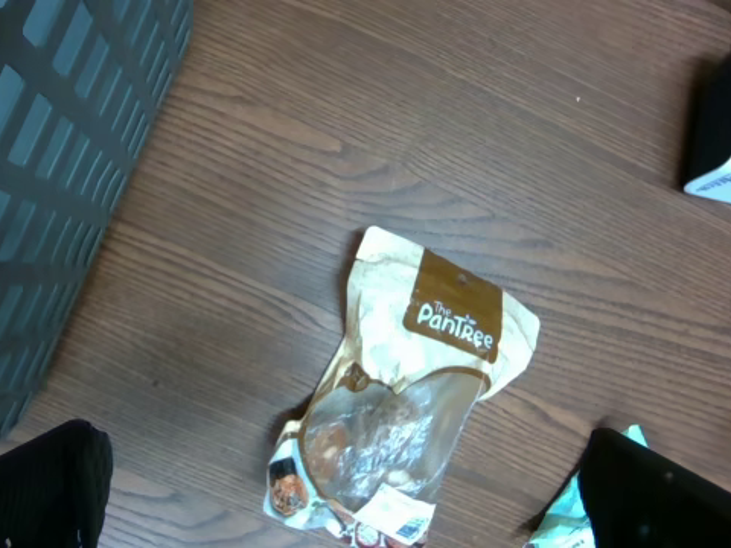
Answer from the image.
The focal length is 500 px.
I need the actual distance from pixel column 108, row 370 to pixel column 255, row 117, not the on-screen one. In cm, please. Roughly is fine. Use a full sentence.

The segment joining pixel column 108, row 370 and pixel column 255, row 117 has a length of 21 cm.

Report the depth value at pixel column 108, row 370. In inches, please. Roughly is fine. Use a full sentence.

Along the camera's viewing axis, pixel column 108, row 370 is 14 in out.

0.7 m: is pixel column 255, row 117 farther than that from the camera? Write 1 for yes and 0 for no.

0

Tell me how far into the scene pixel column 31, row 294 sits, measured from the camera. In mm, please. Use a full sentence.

From the viewpoint of this photo, pixel column 31, row 294 is 242 mm away.

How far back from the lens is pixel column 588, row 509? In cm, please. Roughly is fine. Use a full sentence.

In this image, the depth of pixel column 588, row 509 is roughly 10 cm.

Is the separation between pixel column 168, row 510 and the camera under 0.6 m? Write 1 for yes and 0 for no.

1

